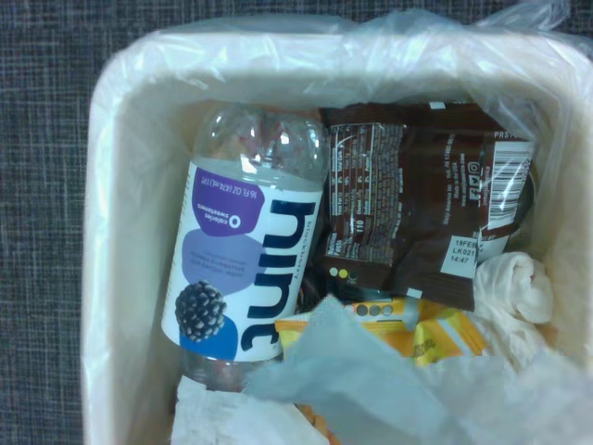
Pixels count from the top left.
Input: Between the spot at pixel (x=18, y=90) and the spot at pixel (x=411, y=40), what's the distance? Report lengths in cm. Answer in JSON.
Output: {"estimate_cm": 27.6}
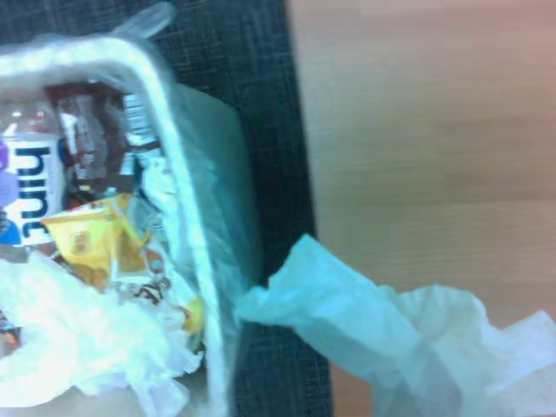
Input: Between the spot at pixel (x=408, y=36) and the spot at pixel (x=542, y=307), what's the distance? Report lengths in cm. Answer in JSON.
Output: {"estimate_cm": 16.1}
